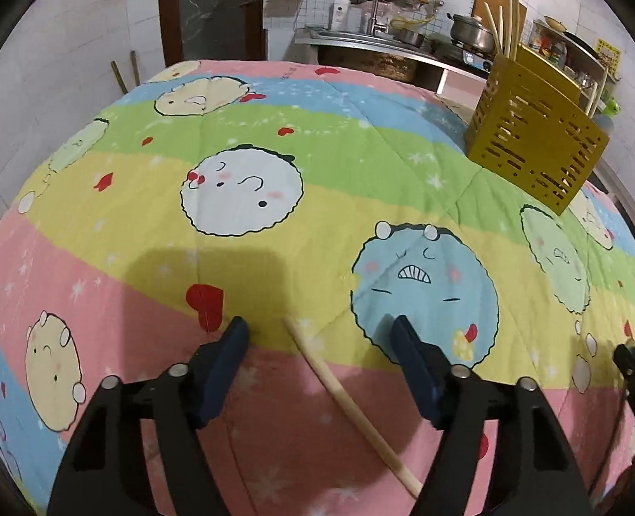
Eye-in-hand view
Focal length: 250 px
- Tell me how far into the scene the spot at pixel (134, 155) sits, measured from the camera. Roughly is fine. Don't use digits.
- Eighteen centimetres
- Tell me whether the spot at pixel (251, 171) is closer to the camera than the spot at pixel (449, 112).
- Yes
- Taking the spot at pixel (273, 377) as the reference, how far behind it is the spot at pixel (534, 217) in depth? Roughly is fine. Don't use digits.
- Eight centimetres
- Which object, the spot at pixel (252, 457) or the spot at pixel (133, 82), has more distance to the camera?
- The spot at pixel (133, 82)
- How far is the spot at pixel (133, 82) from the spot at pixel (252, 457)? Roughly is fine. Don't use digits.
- One hundred ninety-two centimetres
